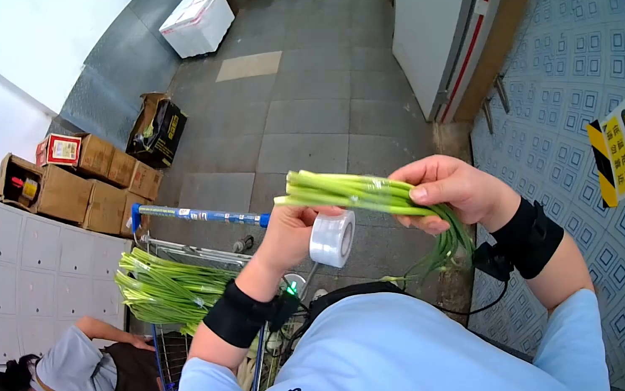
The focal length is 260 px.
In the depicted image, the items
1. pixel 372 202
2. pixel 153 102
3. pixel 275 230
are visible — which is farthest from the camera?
pixel 153 102

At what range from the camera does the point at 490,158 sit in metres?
1.191

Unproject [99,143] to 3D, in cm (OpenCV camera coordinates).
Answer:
(-135.4, -36.0, 122.1)

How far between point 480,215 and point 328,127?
1580 millimetres

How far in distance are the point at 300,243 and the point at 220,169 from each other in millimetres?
1618

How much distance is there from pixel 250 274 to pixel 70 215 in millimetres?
1519

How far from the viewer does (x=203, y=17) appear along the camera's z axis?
5.820ft

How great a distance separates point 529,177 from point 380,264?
96.1 cm

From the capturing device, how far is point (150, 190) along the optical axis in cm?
172.1

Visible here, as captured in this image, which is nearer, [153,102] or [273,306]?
[273,306]

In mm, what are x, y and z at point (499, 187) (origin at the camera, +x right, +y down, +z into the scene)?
(213, -13, 239)

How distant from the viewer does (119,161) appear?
1.422 m

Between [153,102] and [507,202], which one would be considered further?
[153,102]

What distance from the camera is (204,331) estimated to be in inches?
13.07

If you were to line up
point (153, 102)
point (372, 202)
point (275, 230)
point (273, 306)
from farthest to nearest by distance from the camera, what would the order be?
point (153, 102), point (273, 306), point (275, 230), point (372, 202)

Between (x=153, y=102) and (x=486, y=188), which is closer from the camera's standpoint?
(x=486, y=188)

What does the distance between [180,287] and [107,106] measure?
1671mm

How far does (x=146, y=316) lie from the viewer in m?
0.680

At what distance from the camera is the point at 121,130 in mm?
1611

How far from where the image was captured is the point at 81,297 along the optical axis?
1.050m

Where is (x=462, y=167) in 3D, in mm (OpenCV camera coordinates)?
(157, -31, 239)

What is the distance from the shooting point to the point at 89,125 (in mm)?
1268

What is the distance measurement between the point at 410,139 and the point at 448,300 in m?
1.061
